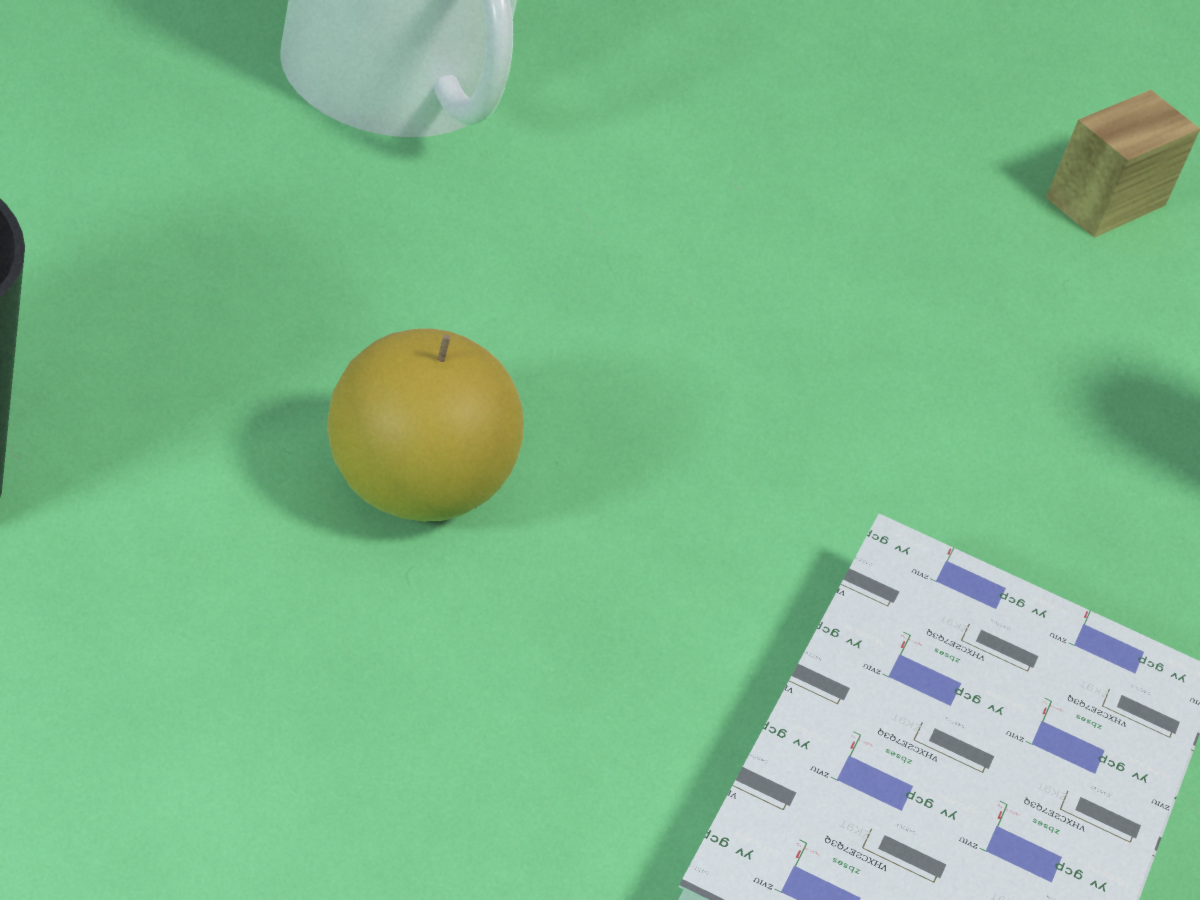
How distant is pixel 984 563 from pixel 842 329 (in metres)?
0.146

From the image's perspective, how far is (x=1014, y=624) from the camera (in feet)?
3.122

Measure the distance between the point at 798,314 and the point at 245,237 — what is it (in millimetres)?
212

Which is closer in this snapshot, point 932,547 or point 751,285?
point 932,547

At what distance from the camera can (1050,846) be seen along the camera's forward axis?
2.903 ft

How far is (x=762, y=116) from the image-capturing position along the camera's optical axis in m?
1.169

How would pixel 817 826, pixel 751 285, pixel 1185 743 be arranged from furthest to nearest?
1. pixel 751 285
2. pixel 1185 743
3. pixel 817 826

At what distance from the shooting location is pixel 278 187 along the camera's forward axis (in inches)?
42.15

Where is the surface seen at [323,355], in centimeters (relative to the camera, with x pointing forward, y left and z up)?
(101.0, 9.9, 3.4)

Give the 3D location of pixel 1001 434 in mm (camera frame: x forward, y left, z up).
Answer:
(1058, -151, 6)

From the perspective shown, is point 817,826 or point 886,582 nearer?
point 817,826

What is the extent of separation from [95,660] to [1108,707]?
0.331 m

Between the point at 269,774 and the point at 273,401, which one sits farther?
the point at 273,401

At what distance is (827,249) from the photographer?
1.115 m

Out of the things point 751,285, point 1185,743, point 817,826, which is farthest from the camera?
point 751,285

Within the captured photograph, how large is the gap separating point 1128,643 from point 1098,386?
0.530 ft

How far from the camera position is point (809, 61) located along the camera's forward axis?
1204 mm

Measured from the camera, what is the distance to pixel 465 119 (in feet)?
3.535

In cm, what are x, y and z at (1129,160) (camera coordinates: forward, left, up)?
(113.1, -21.2, 11.6)

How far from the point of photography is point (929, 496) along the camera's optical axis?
3.363ft

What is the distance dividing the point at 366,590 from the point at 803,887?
0.598 feet

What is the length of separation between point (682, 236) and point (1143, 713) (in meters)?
0.281

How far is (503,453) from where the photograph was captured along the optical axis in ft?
3.068
